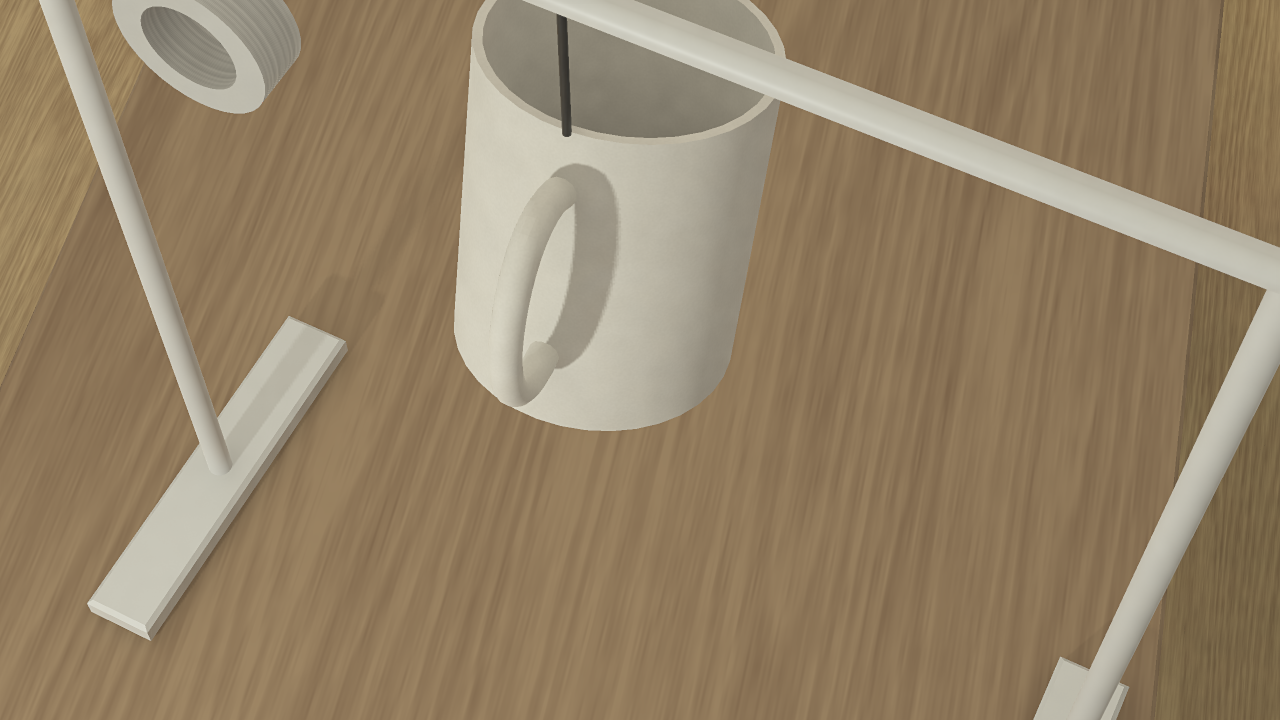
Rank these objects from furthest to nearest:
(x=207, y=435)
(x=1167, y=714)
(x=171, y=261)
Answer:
1. (x=1167, y=714)
2. (x=171, y=261)
3. (x=207, y=435)

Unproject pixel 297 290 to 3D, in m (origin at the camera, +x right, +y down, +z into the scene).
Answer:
(-0.159, -0.032, 0.966)

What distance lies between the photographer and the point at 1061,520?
0.904 meters

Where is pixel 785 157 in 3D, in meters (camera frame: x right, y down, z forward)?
(0.070, -0.098, 1.006)

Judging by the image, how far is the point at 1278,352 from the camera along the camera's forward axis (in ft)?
1.638

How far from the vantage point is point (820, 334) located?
3.128 feet

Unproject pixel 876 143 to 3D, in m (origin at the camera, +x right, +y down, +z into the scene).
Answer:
(0.115, -0.105, 1.011)

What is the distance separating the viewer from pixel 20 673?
34.08 inches

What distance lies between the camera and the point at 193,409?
0.853m

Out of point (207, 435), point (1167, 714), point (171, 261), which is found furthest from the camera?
point (1167, 714)

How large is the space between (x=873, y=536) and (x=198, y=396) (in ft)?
0.956

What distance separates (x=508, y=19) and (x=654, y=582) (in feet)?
1.083

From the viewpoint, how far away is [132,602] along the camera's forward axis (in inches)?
34.23

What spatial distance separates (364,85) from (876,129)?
56.7cm

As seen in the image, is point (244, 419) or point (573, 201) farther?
point (244, 419)

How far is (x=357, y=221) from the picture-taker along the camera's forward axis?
0.986m

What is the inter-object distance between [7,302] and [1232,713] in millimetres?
1194

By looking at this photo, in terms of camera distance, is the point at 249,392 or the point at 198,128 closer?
the point at 249,392

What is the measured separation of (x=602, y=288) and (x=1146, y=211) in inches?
7.08

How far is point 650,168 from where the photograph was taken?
22.79 inches

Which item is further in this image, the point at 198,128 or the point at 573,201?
the point at 198,128

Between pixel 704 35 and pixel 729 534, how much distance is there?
0.418 meters

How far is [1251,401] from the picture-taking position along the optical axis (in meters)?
0.519
